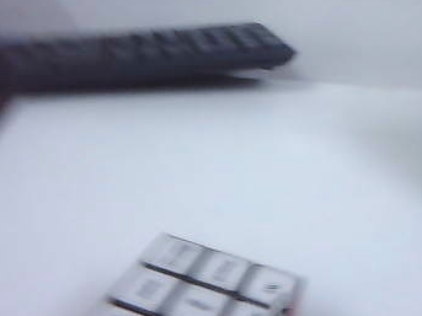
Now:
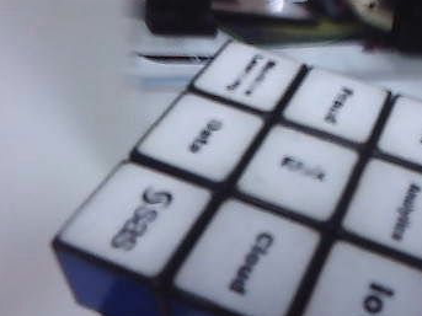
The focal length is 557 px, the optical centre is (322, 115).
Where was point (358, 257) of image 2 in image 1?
moved
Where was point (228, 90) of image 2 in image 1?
moved
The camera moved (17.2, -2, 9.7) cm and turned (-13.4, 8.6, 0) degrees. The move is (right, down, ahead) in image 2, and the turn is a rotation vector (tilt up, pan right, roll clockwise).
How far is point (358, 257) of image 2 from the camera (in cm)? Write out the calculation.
Same point in image 1: it moved, so can't triangulate
Depth ≈ 8.5 cm
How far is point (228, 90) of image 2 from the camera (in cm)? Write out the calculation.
Same point in image 1: it moved, so can't triangulate
Depth ≈ 11.4 cm
